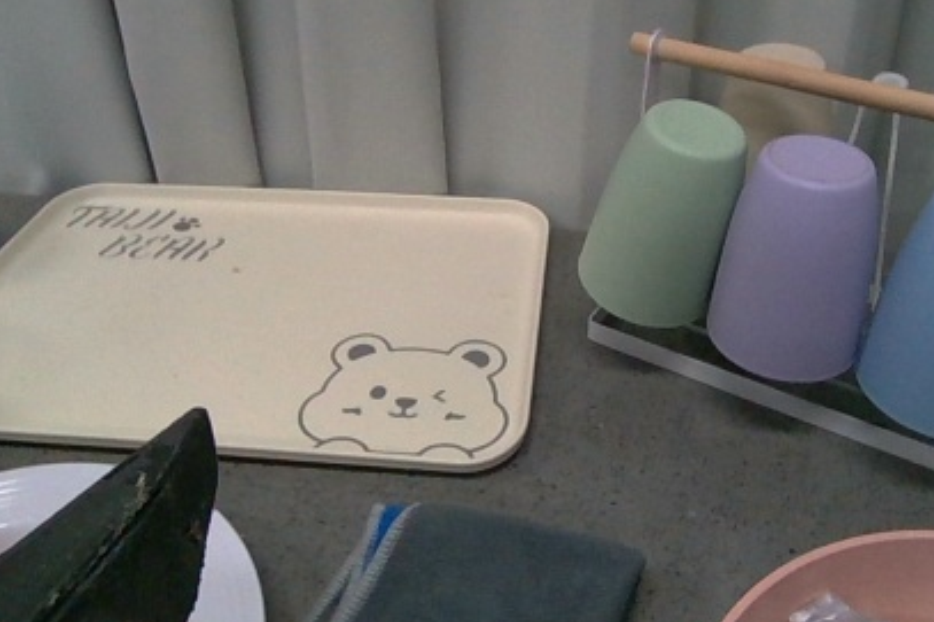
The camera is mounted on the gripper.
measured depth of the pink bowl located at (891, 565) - 308 millimetres
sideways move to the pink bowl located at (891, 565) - right 126 millimetres
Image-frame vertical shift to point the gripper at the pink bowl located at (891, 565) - down
